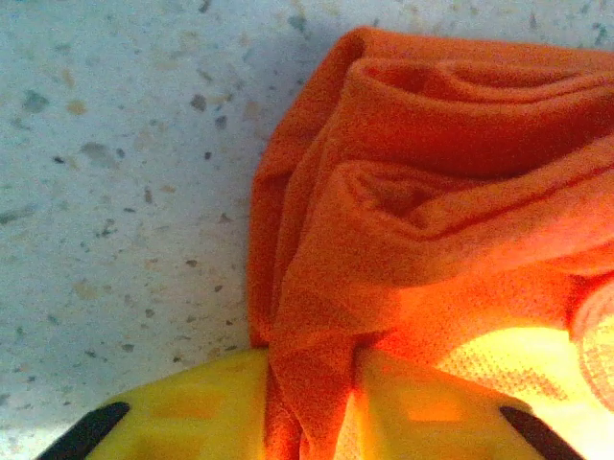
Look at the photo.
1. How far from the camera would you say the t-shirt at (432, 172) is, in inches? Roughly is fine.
It's 3 inches away.
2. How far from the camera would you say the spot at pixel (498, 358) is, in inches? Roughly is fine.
It's 4 inches away.
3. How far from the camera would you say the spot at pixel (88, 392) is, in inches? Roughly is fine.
It's 3 inches away.
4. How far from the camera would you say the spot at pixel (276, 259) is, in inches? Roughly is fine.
It's 3 inches away.
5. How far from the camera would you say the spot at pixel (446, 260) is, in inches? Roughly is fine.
It's 3 inches away.
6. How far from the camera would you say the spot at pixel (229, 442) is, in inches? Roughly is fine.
It's 2 inches away.
